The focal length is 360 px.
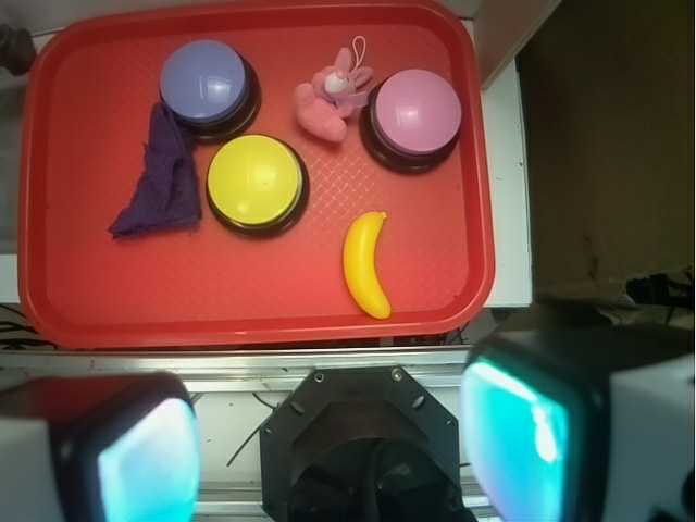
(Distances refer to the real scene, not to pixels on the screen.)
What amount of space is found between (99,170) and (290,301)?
208mm

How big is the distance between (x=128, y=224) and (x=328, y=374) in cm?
20.3

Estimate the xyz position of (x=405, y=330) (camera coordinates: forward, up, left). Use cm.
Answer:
(29.4, -5.2, -6.1)

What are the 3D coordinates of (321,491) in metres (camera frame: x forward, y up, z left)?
(0.201, -0.129, 0.005)

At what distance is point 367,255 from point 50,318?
0.274 metres

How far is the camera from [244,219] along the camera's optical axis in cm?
27.8

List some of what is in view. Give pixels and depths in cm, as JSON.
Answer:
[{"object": "banana", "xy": [364, 263], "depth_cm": 28.8}, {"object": "yellow button", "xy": [256, 182], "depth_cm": 27.6}, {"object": "tray", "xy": [66, 303], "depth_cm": 30.0}]

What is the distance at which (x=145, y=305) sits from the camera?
0.302 meters

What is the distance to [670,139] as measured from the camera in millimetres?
230

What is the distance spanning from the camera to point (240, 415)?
0.296 meters

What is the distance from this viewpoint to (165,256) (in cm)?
30.5

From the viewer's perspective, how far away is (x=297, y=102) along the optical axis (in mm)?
283

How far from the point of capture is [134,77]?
317mm

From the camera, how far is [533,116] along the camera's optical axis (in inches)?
12.78

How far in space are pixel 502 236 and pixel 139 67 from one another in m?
0.367
